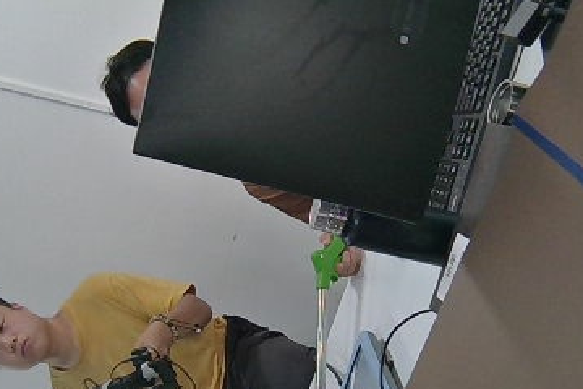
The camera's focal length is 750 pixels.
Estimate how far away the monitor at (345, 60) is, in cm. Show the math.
True span ≈ 31.3 cm
Edge pixels: (162, 15), (459, 89)
Span in the image = √((459 − 162)² + (89 − 15)²) = 306 px
Depth = focal length × true span ÷ span in the image = 750 × 31.3 ÷ 306 = 76.7 cm
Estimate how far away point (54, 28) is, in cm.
245.5
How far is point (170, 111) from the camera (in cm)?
73.7
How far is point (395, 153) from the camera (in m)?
0.784
